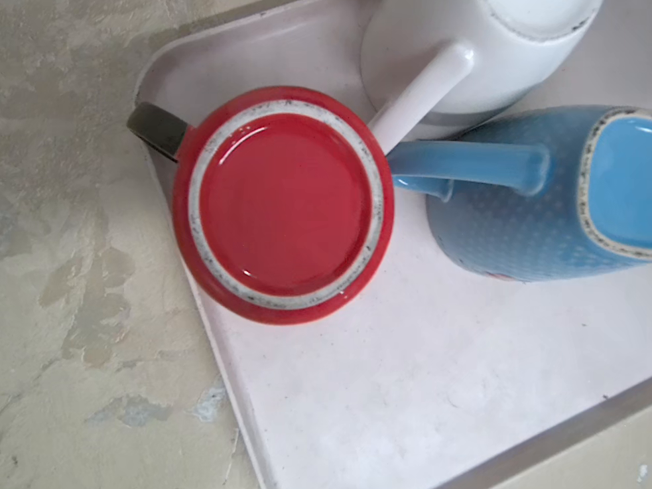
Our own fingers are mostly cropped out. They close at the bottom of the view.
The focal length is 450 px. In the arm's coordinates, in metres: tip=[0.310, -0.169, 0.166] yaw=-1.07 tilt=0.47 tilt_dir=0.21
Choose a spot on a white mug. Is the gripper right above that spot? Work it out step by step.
White mug: pixel (490, 12)
Spot straight below the gripper: (288, 317)
Offset right in the image ≈ 0.062 m
Offset up in the image ≈ 0.115 m
Image right, in the arm's axes = (cos(yaw), sin(yaw)) = (cos(-1.07), sin(-1.07)) = (0.480, -0.877)
Image up, in the arm's axes = (-sin(yaw), cos(yaw)) = (0.877, 0.480)
Move = offset right × image right + offset up × image up = 0.062 × (0.480, -0.877) + 0.115 × (0.877, 0.480) = (0.131, 0.001) m
Goal = tip + move = (0.310, -0.169) + (0.131, 0.001) = (0.441, -0.168) m
Distance to move = √(0.131² + 0.001²) = 0.131 m
Lined up (within 0.02 m)? 0.131 ≥ 0.02, so no
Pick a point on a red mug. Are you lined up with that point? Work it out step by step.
Red mug: pixel (284, 205)
Spot straight below the gripper: (288, 317)
Offset right in the image ≈ -0.006 m
Offset up in the image ≈ 0.055 m
Image right, in the arm's axes = (cos(yaw), sin(yaw)) = (cos(-1.07), sin(-1.07)) = (0.480, -0.877)
Image up, in the arm's axes = (-sin(yaw), cos(yaw)) = (0.877, 0.480)
Move = offset right × image right + offset up × image up = -0.006 × (0.480, -0.877) + 0.055 × (0.877, 0.480) = (0.045, 0.032) m
Goal = tip + move = (0.310, -0.169) + (0.045, 0.032) = (0.355, -0.137) m
Distance to move = √(0.045² + 0.032²) = 0.055 m
Lined up (within 0.02 m)? 0.055 ≥ 0.02, so no
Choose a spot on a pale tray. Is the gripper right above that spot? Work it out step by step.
Pale tray: pixel (400, 391)
Spot straight below the gripper: (288, 317)
Offset right in the image ≈ 0.063 m
Offset up in the image ≈ -0.041 m
Image right, in the arm's axes = (cos(yaw), sin(yaw)) = (cos(-1.07), sin(-1.07)) = (0.480, -0.877)
Image up, in the arm's axes = (-sin(yaw), cos(yaw)) = (0.877, 0.480)
Move = offset right × image right + offset up × image up = 0.063 × (0.480, -0.877) + (-0.041) × (0.877, 0.480) = (-0.006, -0.075) m
Goal = tip + move = (0.310, -0.169) + (-0.006, -0.075) = (0.304, -0.244) m
Distance to move = √((-0.006)² + (-0.075)²) = 0.075 m
Lined up (within 0.02 m)? 0.075 ≥ 0.02, so no
